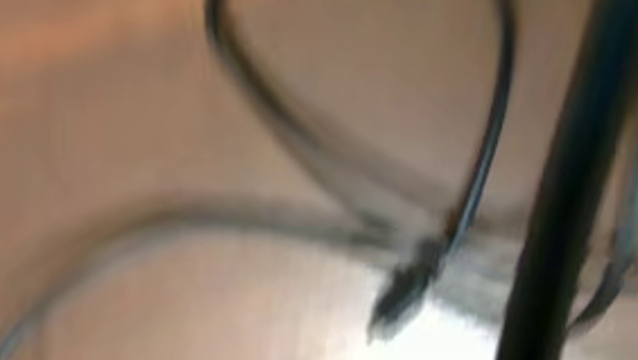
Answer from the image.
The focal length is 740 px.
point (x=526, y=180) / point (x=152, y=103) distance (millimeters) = 130
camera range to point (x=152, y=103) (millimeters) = 267
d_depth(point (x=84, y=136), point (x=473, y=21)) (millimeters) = 44
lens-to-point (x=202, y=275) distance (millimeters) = 276
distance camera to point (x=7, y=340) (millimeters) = 303
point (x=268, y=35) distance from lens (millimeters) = 251
